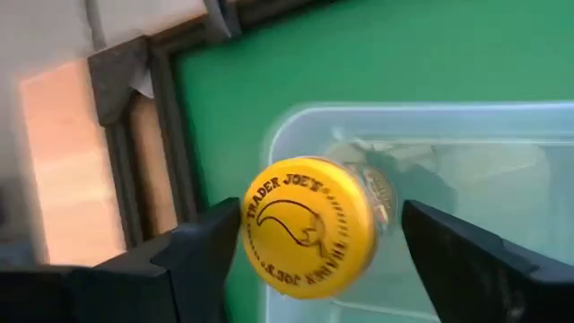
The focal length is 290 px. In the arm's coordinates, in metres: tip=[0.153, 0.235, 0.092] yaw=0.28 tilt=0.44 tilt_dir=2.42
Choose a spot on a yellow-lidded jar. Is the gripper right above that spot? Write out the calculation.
Yellow-lidded jar: pixel (308, 227)
Spot straight below the gripper: (316, 215)
Gap right in the image ≈ 0.000 m
Gap up in the image ≈ -0.002 m
Image right, in the arm's axes = (cos(yaw), sin(yaw)) = (cos(0.28), sin(0.28)) = (0.961, 0.276)
Image up, in the arm's axes = (-sin(yaw), cos(yaw)) = (-0.276, 0.961)
Move = gap right × image right + gap up × image up = 0.000 × (0.961, 0.276) + (-0.002) × (-0.276, 0.961) = (0.001, -0.002) m
New position = tip + move = (0.153, 0.235) + (0.001, -0.002) = (0.154, 0.233) m
Distance to move = √(0.001² + (-0.002)²) = 0.002 m
Lined up (within 0.02 m)? 0.002 < 0.02, so yes
